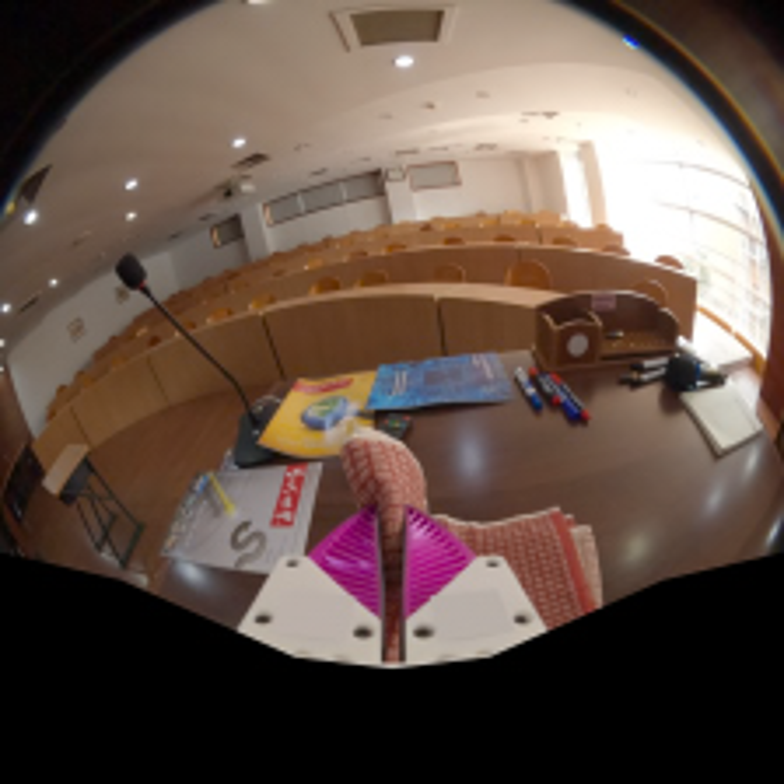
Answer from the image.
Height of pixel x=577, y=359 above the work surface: 3 cm
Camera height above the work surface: 33 cm
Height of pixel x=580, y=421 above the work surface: 0 cm
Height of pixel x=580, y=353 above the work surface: 4 cm
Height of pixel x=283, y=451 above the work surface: 2 cm
